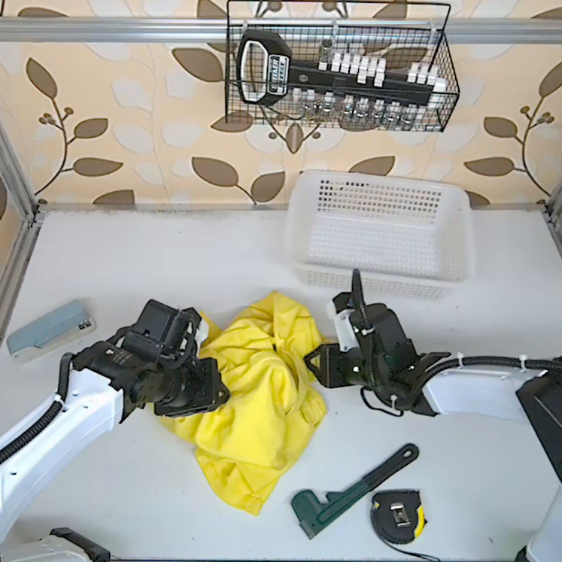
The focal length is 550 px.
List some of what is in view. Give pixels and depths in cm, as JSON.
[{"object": "black tape measure", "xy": [390, 508], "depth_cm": 80.3}]
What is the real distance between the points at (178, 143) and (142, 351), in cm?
59.9
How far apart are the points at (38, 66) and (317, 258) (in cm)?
64.2
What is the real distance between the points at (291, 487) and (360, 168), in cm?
65.9
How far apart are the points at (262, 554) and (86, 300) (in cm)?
57.7
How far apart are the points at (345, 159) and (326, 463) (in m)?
0.615
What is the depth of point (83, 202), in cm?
126.0
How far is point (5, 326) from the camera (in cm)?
106.3
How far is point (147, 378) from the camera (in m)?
0.608
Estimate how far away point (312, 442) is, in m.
0.892
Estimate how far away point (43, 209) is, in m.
1.251
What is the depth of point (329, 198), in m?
1.182
